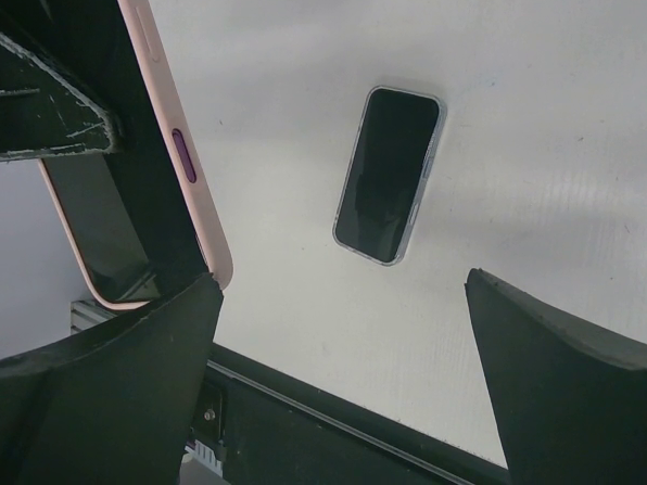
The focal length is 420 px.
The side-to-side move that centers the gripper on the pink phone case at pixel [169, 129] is 5.7 centimetres to the left.
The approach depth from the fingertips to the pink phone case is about 3.2 centimetres.
